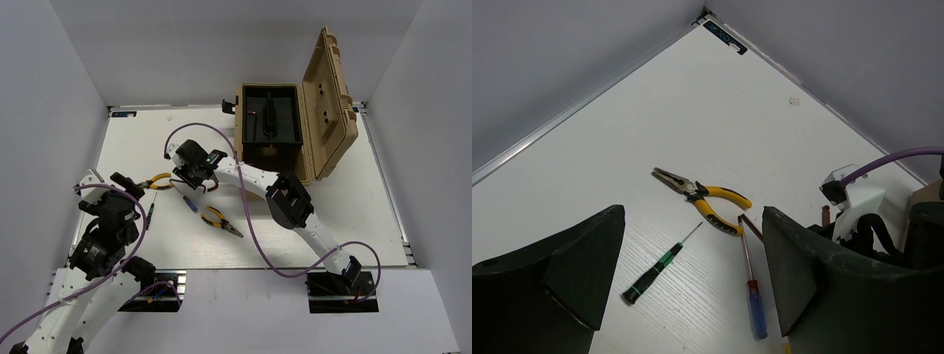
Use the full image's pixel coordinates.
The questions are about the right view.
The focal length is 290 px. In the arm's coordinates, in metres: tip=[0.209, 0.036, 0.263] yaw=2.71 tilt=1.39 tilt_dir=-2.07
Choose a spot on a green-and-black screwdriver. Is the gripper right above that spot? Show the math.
Green-and-black screwdriver: at (656, 267)
Spot straight below the gripper: (624, 284)
Offset right in the picture ≈ 0.037 m
Offset up in the picture ≈ 0.023 m
Picture right, in the arm's axes = (cos(yaw), sin(yaw)) = (cos(2.71), sin(2.71)) = (-0.908, 0.418)
Picture up, in the arm's axes = (-sin(yaw), cos(yaw)) = (-0.418, -0.908)
Move = offset right × picture right + offset up × picture up = 0.037 × (-0.908, 0.418) + 0.023 × (-0.418, -0.908) = (-0.043, -0.005) m
Target = tip + move = (0.209, 0.036) + (-0.043, -0.005) = (0.166, 0.031) m
Distance to move = √((-0.043)² + (-0.005)²) = 0.043 m
Lined up (within 0.02 m)? 0.043 ≥ 0.02, so no
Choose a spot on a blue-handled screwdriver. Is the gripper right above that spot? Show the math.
Blue-handled screwdriver: at (752, 299)
Spot straight below the gripper: (624, 284)
Offset right in the picture ≈ 0.172 m
Offset up in the picture ≈ -0.011 m
Picture right, in the arm's axes = (cos(yaw), sin(yaw)) = (cos(2.71), sin(2.71)) = (-0.908, 0.418)
Picture up, in the arm's axes = (-sin(yaw), cos(yaw)) = (-0.418, -0.908)
Move = offset right × picture right + offset up × picture up = 0.172 × (-0.908, 0.418) + (-0.011) × (-0.418, -0.908) = (-0.152, 0.082) m
Target = tip + move = (0.209, 0.036) + (-0.152, 0.082) = (0.057, 0.118) m
Distance to move = √((-0.152)² + 0.082²) = 0.173 m
Lined up (within 0.02 m)? 0.173 ≥ 0.02, so no
